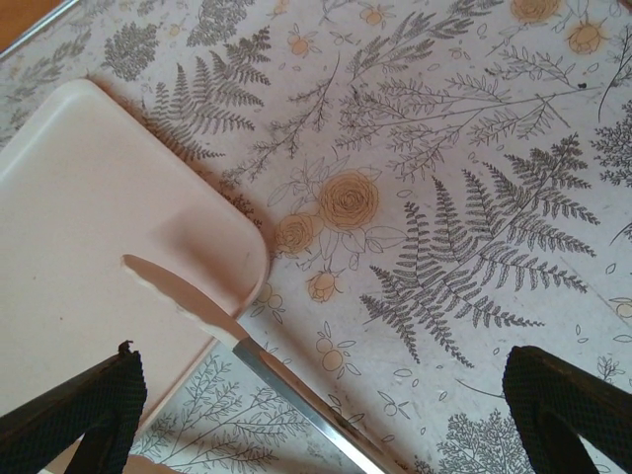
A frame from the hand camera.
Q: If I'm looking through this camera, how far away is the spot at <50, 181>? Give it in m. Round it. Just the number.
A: 0.32
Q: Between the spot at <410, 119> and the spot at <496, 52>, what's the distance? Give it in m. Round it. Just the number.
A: 0.07
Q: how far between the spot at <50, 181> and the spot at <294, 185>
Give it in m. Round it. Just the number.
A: 0.22
